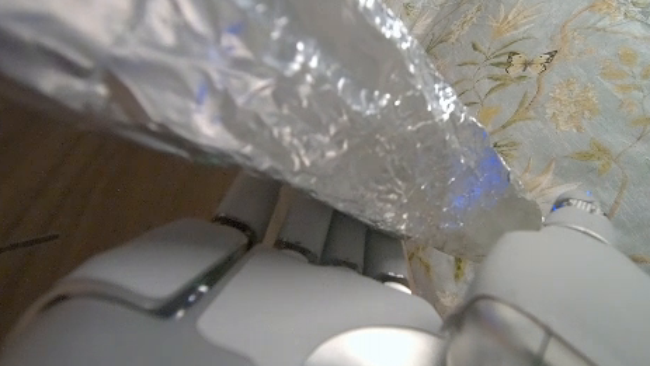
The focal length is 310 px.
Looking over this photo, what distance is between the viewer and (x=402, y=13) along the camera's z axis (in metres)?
0.971

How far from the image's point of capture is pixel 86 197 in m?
0.151

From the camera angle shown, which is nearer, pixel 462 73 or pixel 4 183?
pixel 4 183

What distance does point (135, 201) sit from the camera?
0.554 ft

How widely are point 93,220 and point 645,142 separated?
0.565m

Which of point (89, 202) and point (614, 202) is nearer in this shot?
point (89, 202)

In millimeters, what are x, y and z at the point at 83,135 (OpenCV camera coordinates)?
(-111, -20, 164)

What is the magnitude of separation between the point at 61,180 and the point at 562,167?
0.529 meters

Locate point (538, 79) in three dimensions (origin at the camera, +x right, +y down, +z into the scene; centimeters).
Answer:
(36.8, -16.6, 49.6)

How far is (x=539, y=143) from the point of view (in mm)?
450

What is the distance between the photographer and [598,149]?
390mm

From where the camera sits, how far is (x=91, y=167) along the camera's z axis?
16.0 cm

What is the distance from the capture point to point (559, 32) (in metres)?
0.507

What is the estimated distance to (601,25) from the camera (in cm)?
46.6

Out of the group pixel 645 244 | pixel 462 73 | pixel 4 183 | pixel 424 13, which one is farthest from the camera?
pixel 424 13

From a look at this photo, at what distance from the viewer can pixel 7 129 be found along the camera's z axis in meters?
0.140

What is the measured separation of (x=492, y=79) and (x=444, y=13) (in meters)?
0.329

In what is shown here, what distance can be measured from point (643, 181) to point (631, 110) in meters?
0.105

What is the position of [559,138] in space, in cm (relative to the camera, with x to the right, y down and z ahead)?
(35.8, -6.4, 43.2)

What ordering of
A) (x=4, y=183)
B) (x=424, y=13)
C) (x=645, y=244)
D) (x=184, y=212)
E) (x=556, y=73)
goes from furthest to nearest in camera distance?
(x=424, y=13) > (x=556, y=73) > (x=645, y=244) > (x=184, y=212) > (x=4, y=183)

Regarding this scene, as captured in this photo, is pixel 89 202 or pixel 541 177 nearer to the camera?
pixel 89 202

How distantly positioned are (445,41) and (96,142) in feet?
2.450
